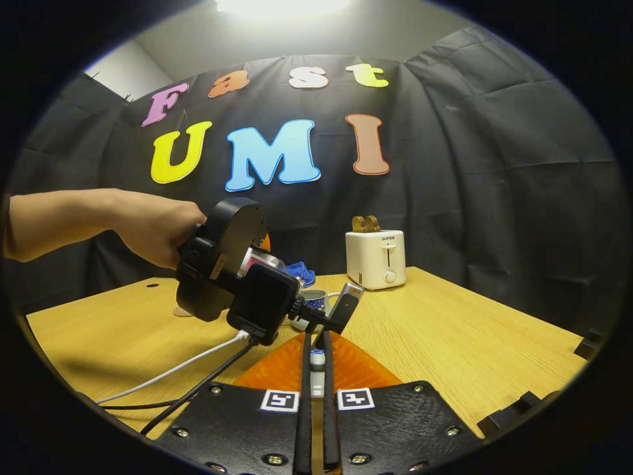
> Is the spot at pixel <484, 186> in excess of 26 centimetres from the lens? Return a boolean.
True
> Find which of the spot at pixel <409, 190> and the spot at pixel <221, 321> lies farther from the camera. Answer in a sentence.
Seen from the camera, of the spot at pixel <409, 190> and the spot at pixel <221, 321> the further one is the spot at pixel <409, 190>.
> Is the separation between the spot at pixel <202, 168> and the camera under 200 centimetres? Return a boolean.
True
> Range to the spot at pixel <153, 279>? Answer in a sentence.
Relative to the camera, the spot at pixel <153, 279> sits at a depth of 73.7 centimetres.
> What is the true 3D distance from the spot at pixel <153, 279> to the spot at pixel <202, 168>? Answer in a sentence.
Measured point to point, the spot at pixel <153, 279> and the spot at pixel <202, 168> are 60.5 centimetres apart.
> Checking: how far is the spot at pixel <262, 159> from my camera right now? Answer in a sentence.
From the lens, the spot at pixel <262, 159> is about 70.3 centimetres away.
